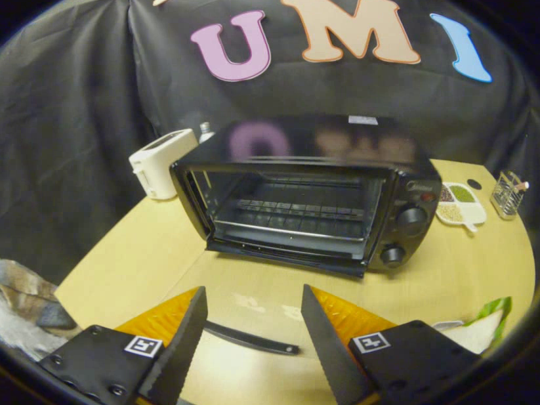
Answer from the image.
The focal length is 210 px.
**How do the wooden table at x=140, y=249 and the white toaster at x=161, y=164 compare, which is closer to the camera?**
Pretty sure it's the wooden table.

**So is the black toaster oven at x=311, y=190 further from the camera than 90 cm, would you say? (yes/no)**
No.

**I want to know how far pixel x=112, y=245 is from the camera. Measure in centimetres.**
Roughly 44.2 cm from the viewpoint.

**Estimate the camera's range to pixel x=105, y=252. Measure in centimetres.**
The camera is 42.4 cm from pixel x=105, y=252.

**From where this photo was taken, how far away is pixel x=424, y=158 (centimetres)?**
Somewhere near 19.2 cm.

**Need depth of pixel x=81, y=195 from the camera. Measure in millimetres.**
Pixel x=81, y=195 sits about 557 mm away.

